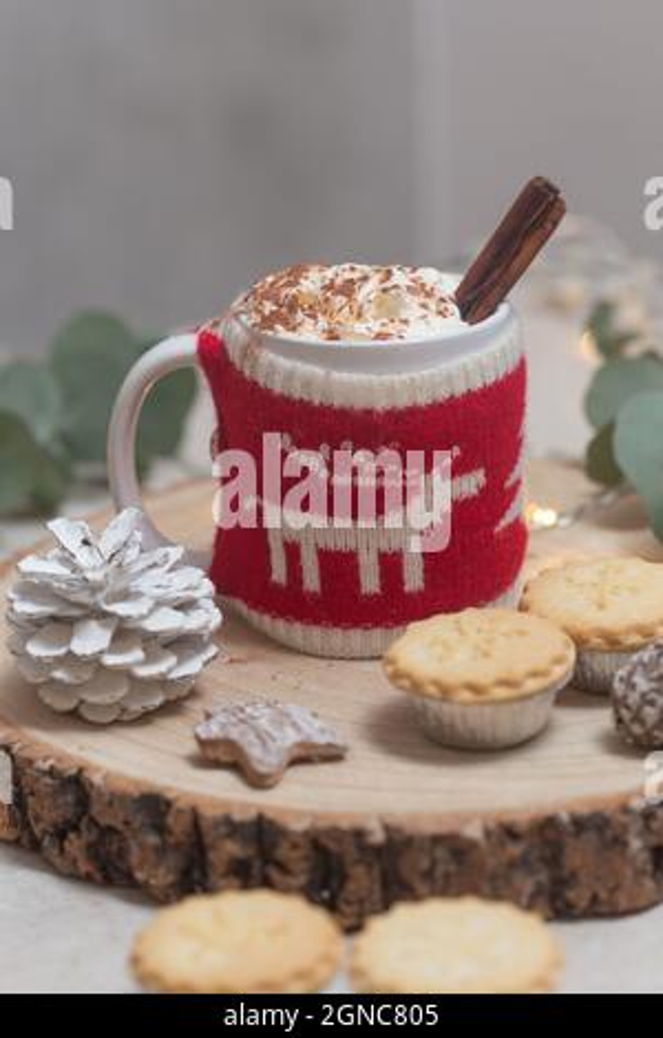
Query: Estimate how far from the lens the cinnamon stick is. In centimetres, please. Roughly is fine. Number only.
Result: 84
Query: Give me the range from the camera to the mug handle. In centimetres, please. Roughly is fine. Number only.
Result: 88
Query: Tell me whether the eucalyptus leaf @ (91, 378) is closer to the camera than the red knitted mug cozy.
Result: No.
